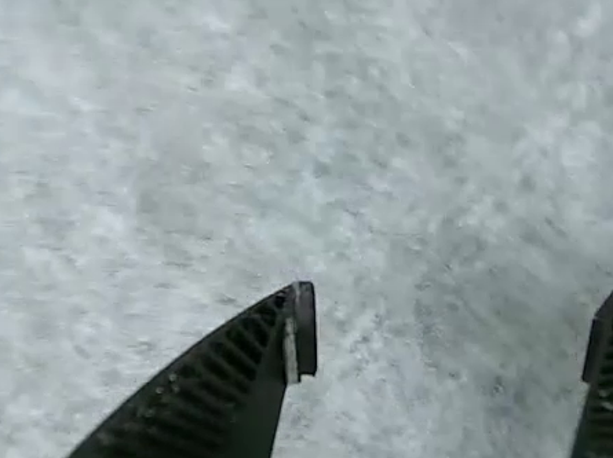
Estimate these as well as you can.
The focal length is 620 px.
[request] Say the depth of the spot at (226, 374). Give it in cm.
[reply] Approx. 10.3 centimetres.
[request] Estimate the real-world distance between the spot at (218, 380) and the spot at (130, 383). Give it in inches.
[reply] Approx. 4.7 inches.
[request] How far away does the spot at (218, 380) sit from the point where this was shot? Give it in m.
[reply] Approx. 0.101 metres.
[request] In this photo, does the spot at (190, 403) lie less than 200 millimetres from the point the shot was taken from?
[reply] Yes.
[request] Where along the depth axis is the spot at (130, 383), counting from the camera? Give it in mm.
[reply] Approx. 211 millimetres.
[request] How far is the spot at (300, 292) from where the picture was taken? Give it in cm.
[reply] Approx. 12.6 centimetres.
